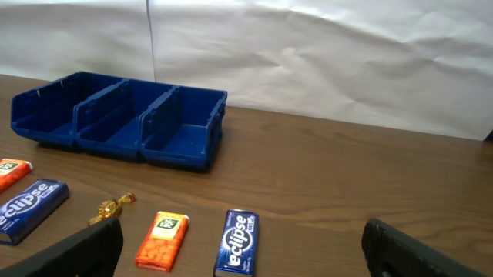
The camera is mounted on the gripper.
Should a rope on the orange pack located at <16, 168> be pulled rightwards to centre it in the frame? Yes
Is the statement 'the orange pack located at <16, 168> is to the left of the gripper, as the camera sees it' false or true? True
